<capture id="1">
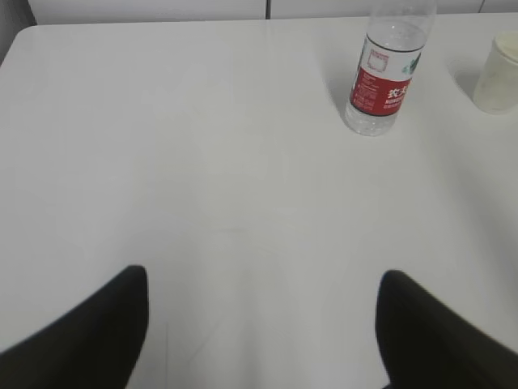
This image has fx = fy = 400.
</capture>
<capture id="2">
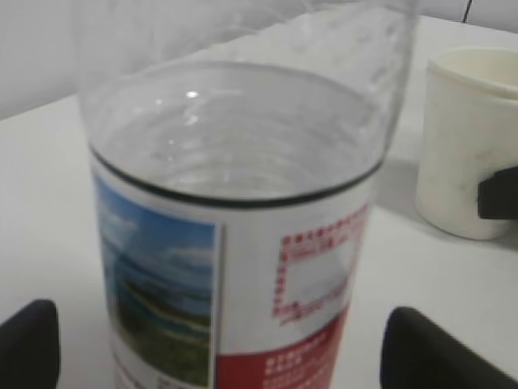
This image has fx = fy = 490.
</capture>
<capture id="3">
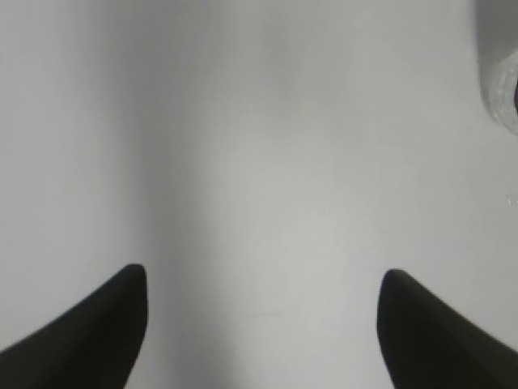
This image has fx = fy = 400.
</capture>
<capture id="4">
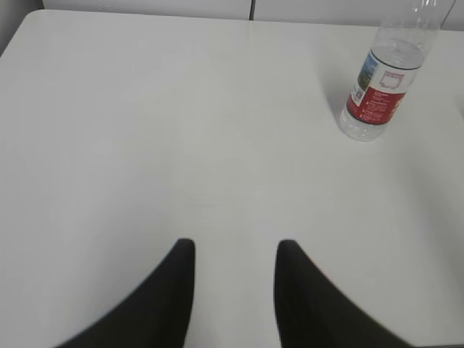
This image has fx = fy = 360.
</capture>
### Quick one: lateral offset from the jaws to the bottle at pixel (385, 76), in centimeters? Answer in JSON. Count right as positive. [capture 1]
{"right_cm": 12.9}

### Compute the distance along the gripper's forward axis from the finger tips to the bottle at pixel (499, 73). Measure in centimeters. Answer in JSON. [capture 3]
{"answer_cm": 18.1}

